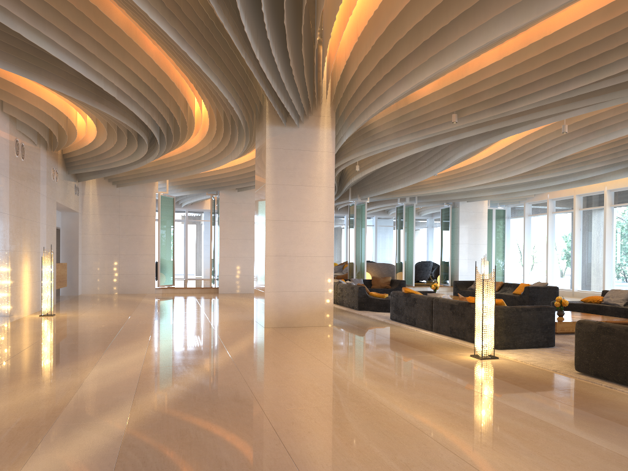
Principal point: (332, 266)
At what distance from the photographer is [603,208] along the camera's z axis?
57.9ft

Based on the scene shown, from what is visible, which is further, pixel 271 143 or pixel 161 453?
pixel 271 143

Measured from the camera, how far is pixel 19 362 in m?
6.16

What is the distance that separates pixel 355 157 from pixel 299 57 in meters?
4.35

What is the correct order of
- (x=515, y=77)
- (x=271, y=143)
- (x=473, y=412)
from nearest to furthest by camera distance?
1. (x=473, y=412)
2. (x=515, y=77)
3. (x=271, y=143)

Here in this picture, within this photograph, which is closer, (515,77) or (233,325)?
(515,77)

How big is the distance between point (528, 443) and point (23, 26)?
619 centimetres

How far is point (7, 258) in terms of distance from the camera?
9.70m

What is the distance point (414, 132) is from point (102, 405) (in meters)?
7.70

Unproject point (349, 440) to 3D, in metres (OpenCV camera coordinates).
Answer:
(0.11, 1.15, 3.61)

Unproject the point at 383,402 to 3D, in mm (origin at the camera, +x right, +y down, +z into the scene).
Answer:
(427, 1141, 4571)

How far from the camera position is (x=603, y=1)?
5.78 m

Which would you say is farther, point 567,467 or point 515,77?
point 515,77

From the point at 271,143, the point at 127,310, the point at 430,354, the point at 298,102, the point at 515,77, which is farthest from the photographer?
the point at 127,310

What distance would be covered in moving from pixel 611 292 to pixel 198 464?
10626mm

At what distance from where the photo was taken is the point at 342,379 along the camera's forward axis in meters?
5.44

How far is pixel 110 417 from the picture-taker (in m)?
4.06

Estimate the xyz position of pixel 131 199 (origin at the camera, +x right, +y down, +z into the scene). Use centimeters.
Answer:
(-669, -226, 1808)

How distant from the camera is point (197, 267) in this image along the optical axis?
2592cm

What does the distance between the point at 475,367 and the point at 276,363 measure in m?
2.25

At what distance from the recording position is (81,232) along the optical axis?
695 inches

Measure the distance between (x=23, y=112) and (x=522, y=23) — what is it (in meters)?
8.89

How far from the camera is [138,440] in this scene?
11.7 feet
